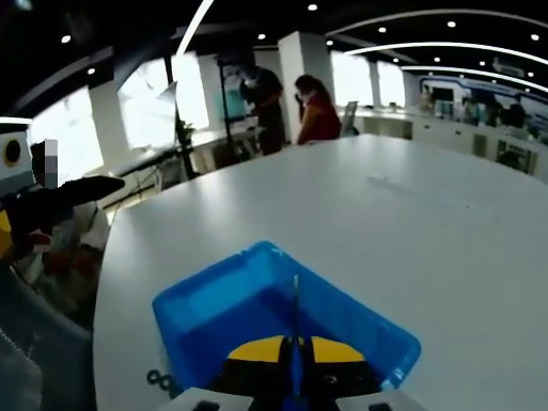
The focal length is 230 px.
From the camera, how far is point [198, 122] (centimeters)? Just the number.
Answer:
379.9
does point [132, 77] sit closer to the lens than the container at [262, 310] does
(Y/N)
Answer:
N
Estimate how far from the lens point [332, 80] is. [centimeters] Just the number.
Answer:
353.9
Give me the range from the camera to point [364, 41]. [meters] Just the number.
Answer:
3.463
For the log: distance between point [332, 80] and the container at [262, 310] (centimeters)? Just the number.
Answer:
422.2
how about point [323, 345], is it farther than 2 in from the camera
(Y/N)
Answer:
Y
